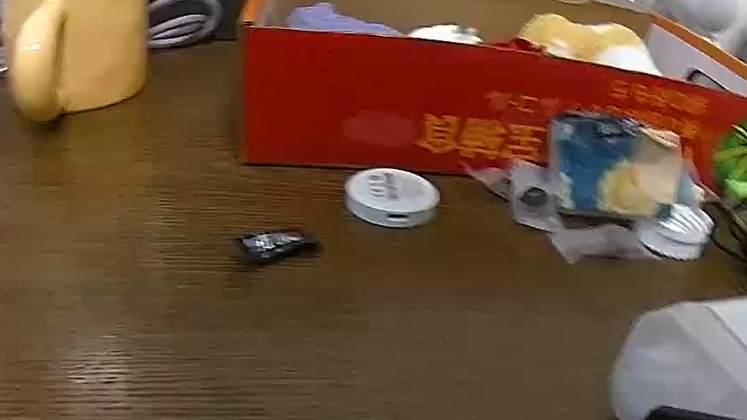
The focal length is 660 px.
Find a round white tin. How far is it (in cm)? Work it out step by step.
Position in the image: (392, 195)
Edge pixels: (343, 198), (440, 198)
Span in pixels = 440 - 343 = 97 px
True span: about 4.2 cm
Depth = focal length * true span / span in pixels = 660 * 4.2 / 97 = 28.6 cm
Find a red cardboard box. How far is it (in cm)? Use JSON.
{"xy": [398, 106], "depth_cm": 29.0}
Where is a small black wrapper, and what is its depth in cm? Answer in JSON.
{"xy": [274, 242], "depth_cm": 24.5}
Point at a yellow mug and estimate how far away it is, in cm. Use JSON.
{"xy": [74, 45], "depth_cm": 31.7}
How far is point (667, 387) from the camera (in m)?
0.174
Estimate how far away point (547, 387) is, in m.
0.209
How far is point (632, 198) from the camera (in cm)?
28.2
